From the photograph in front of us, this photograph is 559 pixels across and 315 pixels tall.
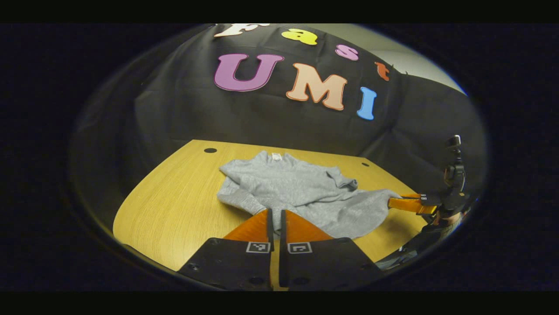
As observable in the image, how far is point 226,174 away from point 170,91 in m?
0.530

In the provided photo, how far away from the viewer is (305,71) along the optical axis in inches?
21.04

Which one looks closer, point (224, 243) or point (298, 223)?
point (224, 243)

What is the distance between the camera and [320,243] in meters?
0.068

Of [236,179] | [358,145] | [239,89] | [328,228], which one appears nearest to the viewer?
[328,228]

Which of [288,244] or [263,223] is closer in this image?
[288,244]

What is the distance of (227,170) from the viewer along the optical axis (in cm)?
38.8

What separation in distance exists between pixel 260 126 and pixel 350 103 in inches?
20.85

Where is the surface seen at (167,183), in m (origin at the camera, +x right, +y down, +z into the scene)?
(-0.287, 0.072, 0.271)

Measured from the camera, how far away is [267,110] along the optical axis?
607 millimetres

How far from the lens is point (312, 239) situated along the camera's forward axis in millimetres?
78

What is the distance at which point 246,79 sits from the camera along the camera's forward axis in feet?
1.671

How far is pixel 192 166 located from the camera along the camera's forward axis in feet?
1.272

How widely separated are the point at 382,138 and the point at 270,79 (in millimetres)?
805

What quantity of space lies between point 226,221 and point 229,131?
0.490 metres

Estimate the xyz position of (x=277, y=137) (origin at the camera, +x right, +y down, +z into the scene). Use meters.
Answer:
(-0.004, -0.125, 0.697)

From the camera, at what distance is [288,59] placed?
0.488 meters
